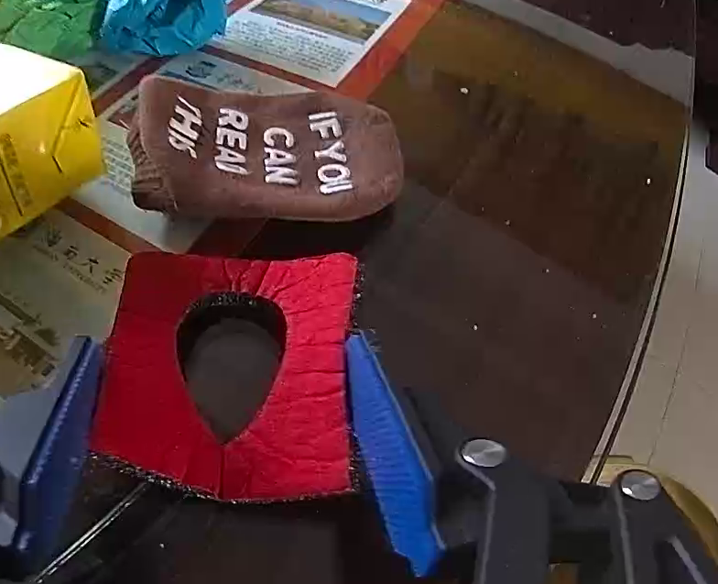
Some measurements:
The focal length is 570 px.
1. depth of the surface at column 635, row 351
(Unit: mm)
169mm
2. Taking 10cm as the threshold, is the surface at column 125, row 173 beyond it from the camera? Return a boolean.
true
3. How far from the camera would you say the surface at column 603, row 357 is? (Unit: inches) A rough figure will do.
7in
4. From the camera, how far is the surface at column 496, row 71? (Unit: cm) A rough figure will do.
25cm
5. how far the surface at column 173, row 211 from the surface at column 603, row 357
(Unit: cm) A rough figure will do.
14cm
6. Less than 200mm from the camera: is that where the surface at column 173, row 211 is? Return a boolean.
true
